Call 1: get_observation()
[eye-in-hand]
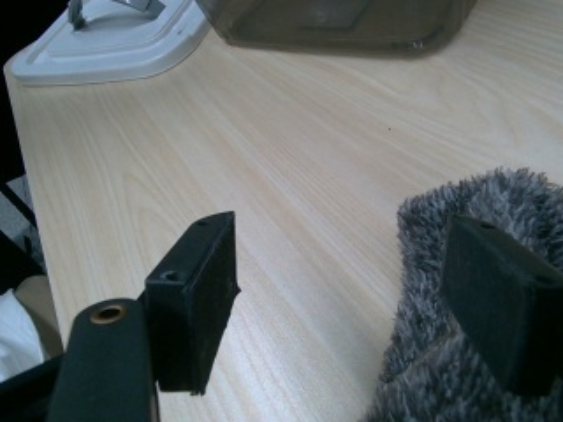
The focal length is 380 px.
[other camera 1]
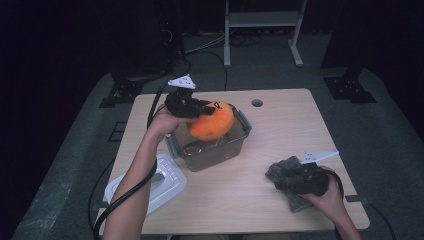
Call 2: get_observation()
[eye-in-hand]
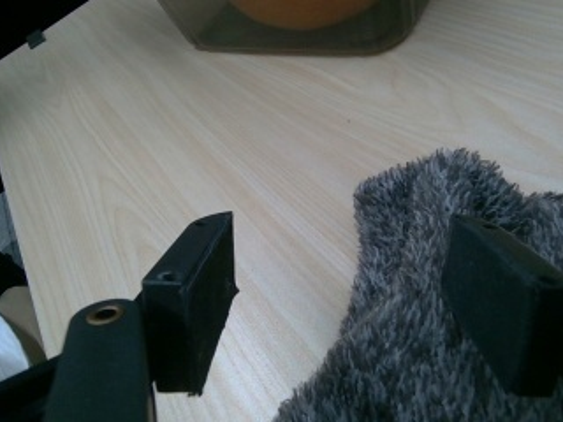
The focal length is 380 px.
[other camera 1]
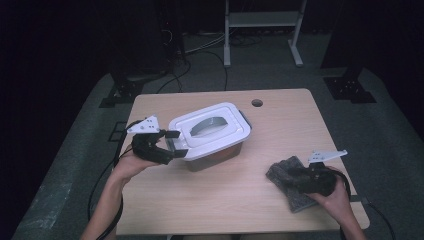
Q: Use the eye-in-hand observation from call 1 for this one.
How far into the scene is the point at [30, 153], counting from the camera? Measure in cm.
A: 33.5
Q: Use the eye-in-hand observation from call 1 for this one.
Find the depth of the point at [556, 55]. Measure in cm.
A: 19.3
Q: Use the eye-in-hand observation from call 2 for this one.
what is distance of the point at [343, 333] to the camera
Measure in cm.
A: 14.1
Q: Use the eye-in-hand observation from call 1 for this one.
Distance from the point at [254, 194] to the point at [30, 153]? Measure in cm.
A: 23.4
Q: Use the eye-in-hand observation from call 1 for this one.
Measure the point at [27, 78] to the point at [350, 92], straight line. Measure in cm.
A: 36.7
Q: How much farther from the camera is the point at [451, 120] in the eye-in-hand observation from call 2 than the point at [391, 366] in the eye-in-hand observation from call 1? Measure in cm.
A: 6.3
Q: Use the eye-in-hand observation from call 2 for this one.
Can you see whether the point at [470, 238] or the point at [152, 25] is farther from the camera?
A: point at [152, 25]
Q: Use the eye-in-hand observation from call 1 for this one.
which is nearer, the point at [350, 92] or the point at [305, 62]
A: point at [350, 92]
